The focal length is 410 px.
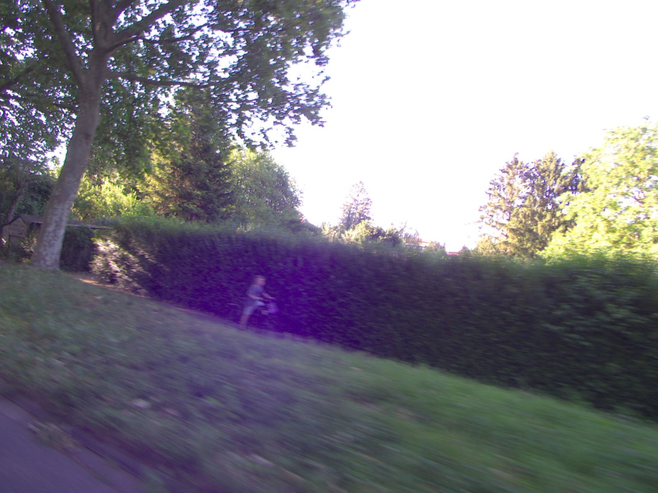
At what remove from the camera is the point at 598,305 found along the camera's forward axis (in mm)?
8322

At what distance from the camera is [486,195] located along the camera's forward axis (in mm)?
57917

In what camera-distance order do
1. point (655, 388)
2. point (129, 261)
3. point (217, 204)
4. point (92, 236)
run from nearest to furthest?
point (655, 388)
point (129, 261)
point (92, 236)
point (217, 204)

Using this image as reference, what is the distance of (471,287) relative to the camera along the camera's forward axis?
9436 mm

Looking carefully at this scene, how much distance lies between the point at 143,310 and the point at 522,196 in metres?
57.7

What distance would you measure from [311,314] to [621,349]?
22.4 ft

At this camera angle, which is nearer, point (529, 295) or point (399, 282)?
point (529, 295)

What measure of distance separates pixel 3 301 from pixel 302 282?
6.78 m

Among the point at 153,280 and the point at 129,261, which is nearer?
the point at 153,280

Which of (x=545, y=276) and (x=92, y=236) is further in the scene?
(x=92, y=236)

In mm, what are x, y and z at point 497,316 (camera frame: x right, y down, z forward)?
(3675, 1476, 9062)

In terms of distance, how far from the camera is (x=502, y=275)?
9502 mm

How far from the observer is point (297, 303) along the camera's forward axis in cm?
1145

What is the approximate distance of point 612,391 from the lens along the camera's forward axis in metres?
7.87

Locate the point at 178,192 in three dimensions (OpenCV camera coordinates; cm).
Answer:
(-1350, -468, 3574)

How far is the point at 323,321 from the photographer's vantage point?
432 inches

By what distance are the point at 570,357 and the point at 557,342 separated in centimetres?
37

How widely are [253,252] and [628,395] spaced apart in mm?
9488

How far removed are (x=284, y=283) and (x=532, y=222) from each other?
177 feet

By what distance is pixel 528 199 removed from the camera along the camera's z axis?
54.6 metres

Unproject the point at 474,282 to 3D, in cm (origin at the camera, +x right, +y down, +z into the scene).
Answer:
(340, 82, 970)

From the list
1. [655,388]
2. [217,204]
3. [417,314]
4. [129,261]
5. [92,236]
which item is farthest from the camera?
[217,204]

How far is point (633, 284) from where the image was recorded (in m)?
8.59
